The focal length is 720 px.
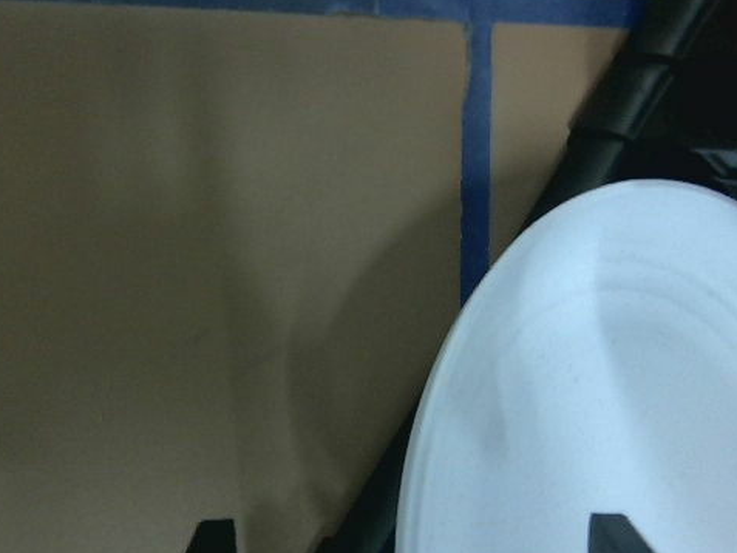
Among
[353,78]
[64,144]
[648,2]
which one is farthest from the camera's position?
[648,2]

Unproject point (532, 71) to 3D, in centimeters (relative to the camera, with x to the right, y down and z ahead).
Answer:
(4.8, -6.0, 21.4)

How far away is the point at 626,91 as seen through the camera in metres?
0.21

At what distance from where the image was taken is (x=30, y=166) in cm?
16.8

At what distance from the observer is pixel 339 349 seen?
204 mm

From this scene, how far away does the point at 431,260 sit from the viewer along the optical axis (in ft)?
0.69

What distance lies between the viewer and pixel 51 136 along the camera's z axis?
16.9 cm

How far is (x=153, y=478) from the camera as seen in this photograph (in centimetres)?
18.9

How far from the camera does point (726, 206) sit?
0.20 meters

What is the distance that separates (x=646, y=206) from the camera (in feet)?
0.62

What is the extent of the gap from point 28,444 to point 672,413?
17.9cm

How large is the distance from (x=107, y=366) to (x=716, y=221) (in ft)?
0.55

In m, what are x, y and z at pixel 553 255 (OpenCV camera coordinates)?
(0.046, -0.005, 0.179)

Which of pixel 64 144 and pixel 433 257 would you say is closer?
pixel 64 144

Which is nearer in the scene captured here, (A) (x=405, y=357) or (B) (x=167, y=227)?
(B) (x=167, y=227)

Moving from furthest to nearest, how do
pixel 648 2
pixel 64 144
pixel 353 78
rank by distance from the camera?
pixel 648 2 → pixel 353 78 → pixel 64 144

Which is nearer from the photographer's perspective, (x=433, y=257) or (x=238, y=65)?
(x=238, y=65)

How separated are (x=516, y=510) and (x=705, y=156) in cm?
10.3

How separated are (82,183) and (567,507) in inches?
5.98

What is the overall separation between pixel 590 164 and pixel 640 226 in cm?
2.7

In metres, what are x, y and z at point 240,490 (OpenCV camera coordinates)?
(-0.036, 0.060, 0.199)

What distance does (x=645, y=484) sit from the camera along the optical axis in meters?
0.21

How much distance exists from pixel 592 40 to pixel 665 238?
66mm
